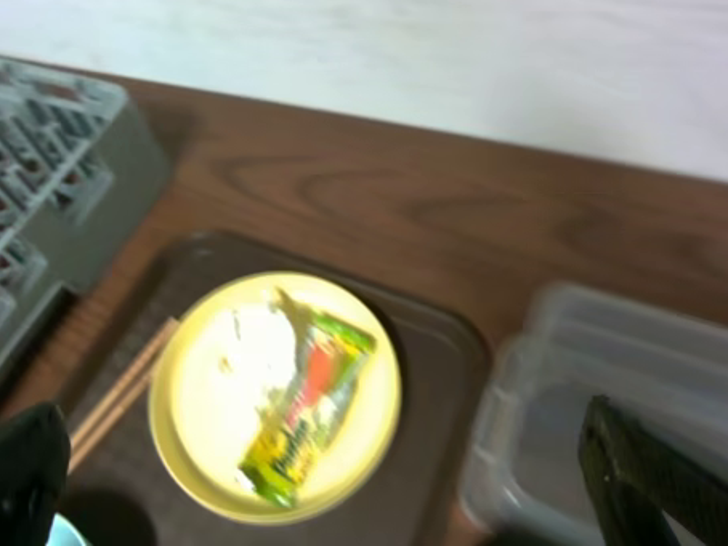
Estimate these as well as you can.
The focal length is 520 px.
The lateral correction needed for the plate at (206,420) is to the left.
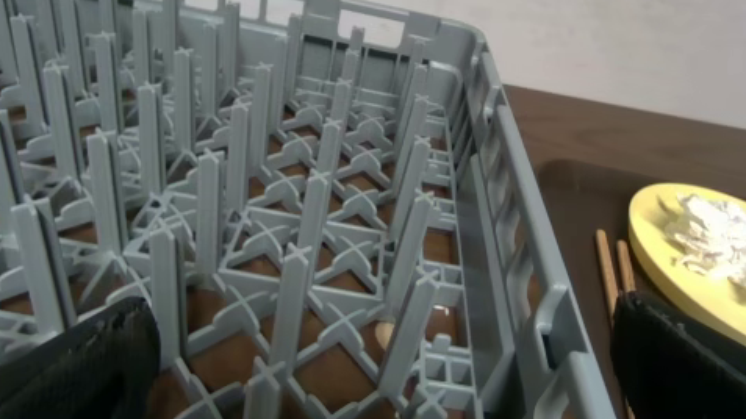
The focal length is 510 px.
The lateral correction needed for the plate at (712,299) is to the right.
